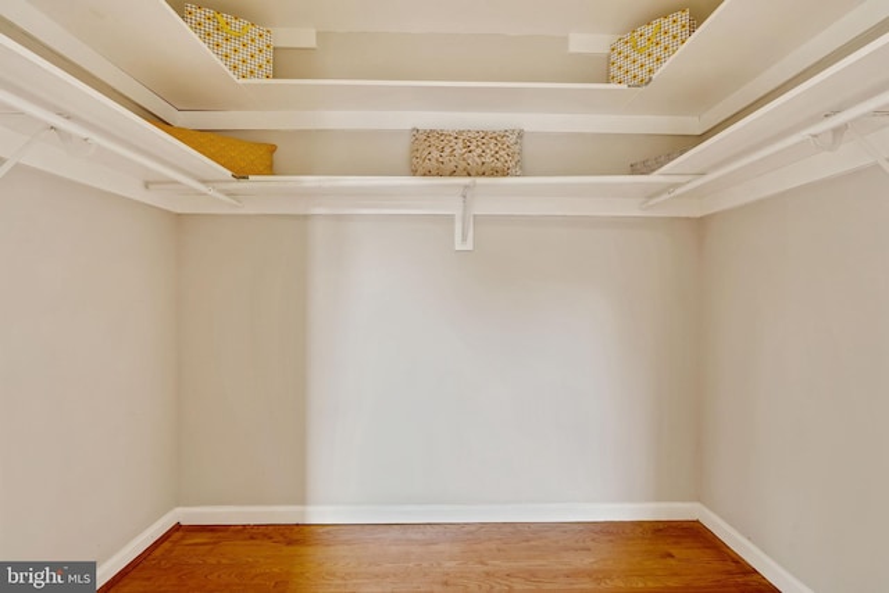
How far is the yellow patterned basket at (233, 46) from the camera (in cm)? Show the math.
Endpoints: (182, 19), (274, 49)
Actual span ≈ 37.6 cm
Span in pixels = √((274 - 182)² + (49 - 19)²) = 97 px
Focal length ≈ 470 px
Distance = focal length · actual span / span in pixels = 470 · 37.6 / 97 = 182.2 cm
